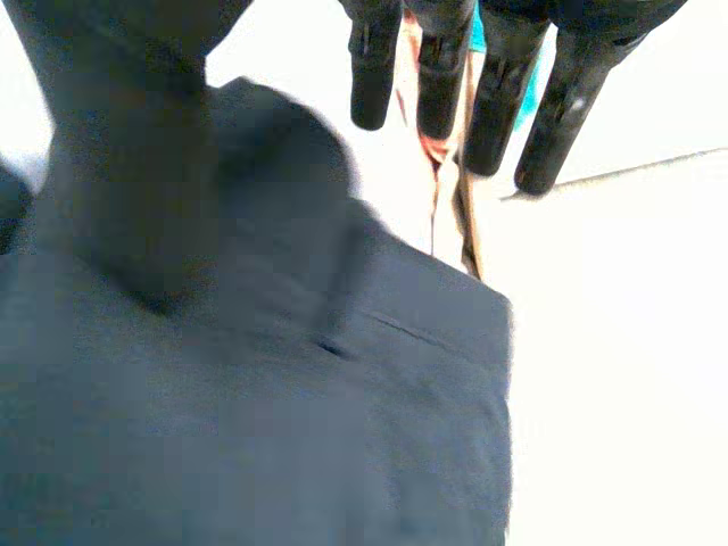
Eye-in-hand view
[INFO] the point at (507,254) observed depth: 81.7 centimetres
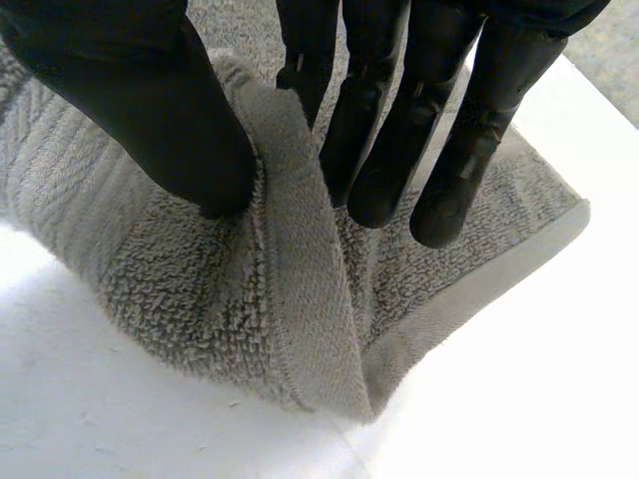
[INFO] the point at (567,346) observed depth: 19.9 centimetres
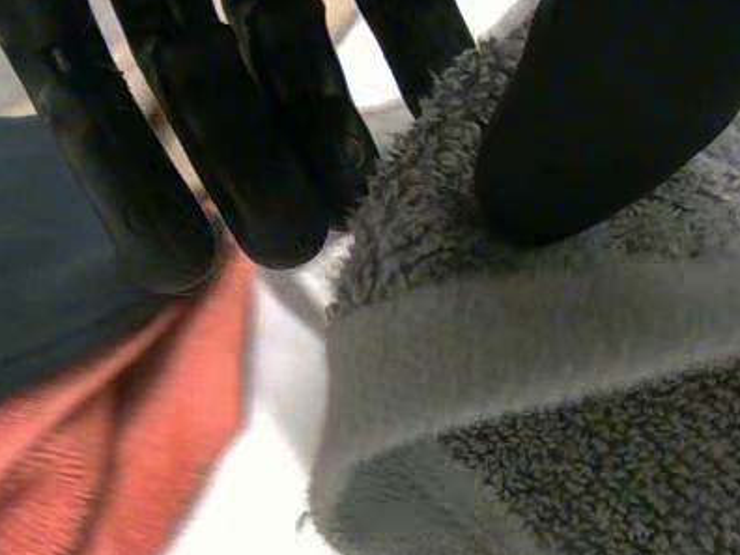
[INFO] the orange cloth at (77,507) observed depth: 20.7 centimetres
